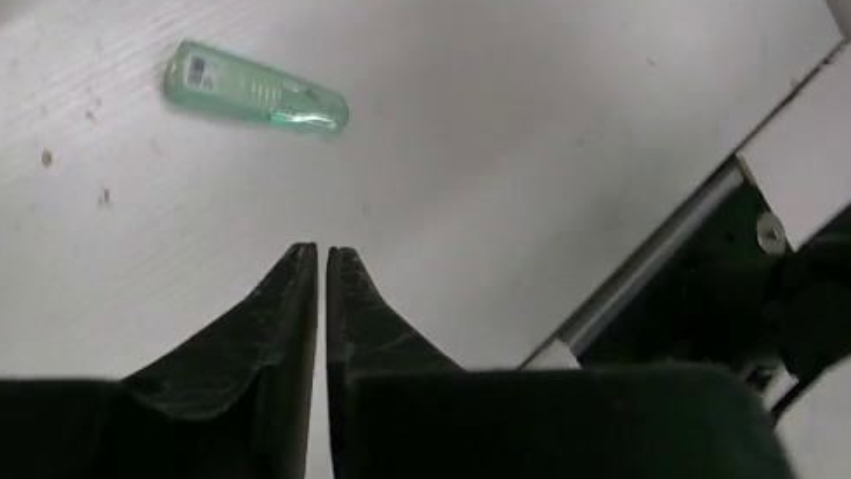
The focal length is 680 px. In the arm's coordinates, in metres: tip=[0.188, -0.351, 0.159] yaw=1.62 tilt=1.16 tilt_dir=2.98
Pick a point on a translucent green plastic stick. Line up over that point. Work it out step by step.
Translucent green plastic stick: at (211, 80)
Where the gripper would land: (171, 295)
Offset right in the image ≈ 0.008 m
Offset up in the image ≈ 0.090 m
Image right, in the arm's axes = (cos(yaw), sin(yaw)) = (cos(1.62), sin(1.62)) = (-0.049, 0.999)
Image up, in the arm's axes = (-sin(yaw), cos(yaw)) = (-0.999, -0.049)
Move = offset right × image right + offset up × image up = 0.008 × (-0.049, 0.999) + 0.090 × (-0.999, -0.049) = (-0.090, 0.004) m
Target = tip + move = (0.188, -0.351) + (-0.090, 0.004) = (0.098, -0.347) m
Length of the move = √((-0.090)² + 0.004²) = 0.090 m
Lined up already (within 0.02 m)? 0.090 ≥ 0.02, so no
